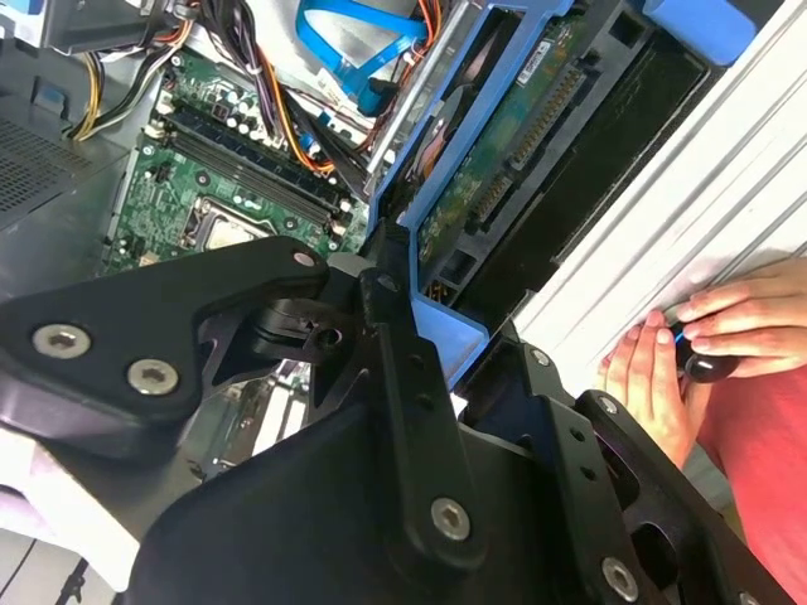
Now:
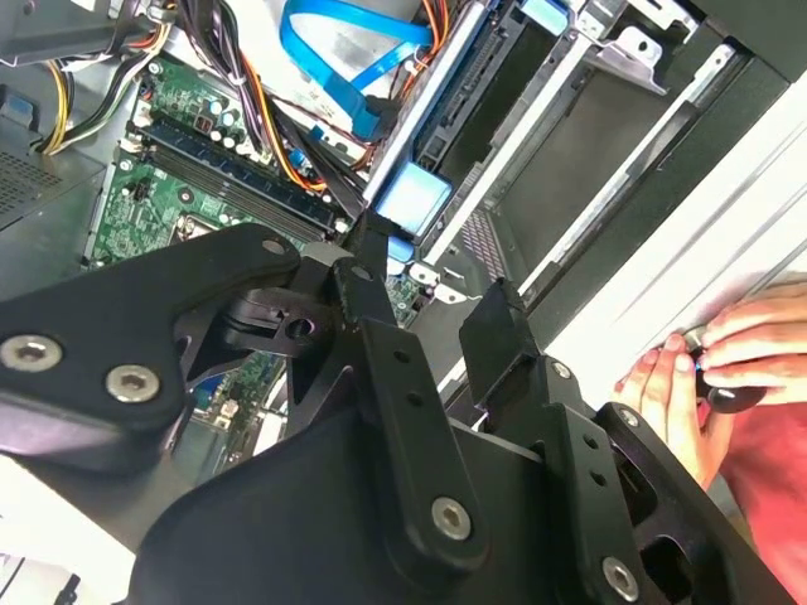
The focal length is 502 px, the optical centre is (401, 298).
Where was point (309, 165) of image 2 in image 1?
[317, 149]
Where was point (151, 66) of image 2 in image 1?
[174, 59]
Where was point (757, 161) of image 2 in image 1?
[728, 148]
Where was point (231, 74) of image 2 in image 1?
[248, 65]
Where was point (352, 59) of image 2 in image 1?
[355, 53]
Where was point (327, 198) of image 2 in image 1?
[332, 180]
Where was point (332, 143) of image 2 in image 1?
[337, 129]
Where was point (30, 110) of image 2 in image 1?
[62, 100]
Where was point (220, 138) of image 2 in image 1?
[235, 124]
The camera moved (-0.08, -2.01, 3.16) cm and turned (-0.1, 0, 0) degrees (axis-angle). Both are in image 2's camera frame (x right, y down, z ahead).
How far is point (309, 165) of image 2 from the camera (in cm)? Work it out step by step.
Match in image 1: (317, 149)
Lens distortion: small
Corrected for the turn = (317, 149) rotated by (0.1, 0, 0) degrees = (317, 148)
Disparity in y = 148 - 165 = -17 px
Pixels from centre = 148 - 298 = -150 px
Depth = (focal length · move down - pixels from centre · move ahead) / disparity = (502 · (-2.01) - (-150) · 3.16) / (-17) = (-1009.02 - (-474)) / (-17) = -535.02 / (-17) = 31.5 cm
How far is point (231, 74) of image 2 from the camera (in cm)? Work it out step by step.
Match in image 1: (248, 65)
Lens distortion: small
Corrected for the turn = (248, 65) rotated by (0.1, 0, 0) degrees = (248, 64)
Disparity in x = 248 - 231 = 17 px
Pixels from centre = 248 - 401 = -153 px
Depth = (focal length · move right - pixels from centre · move ahead) / disparity = (502 · (-0.08) - (-153) · 3.16) / 17 = (-40.16 - (-483.48)) / 17 = 443.32 / 17 = 26.1 cm
